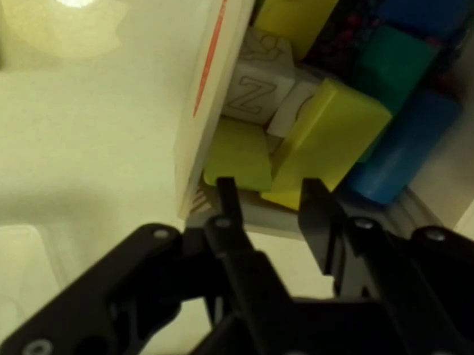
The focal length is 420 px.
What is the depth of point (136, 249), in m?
0.112
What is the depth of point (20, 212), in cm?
24.6
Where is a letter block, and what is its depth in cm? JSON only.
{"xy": [254, 91], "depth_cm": 17.4}
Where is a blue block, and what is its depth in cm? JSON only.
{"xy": [405, 145], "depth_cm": 19.6}
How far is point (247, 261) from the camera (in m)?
0.100
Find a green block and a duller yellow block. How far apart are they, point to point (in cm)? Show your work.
Green block: pixel (394, 65), depth ≈ 17.6 cm
Duller yellow block: pixel (237, 157), depth ≈ 17.9 cm
Gap across the image ≈ 7.6 cm
Depth gap = 17.9 - 17.6 = 0.3 cm
Distance = √(gap across the image² + depth gap²) = √(7.6² + 0.3²) = 7.6 cm
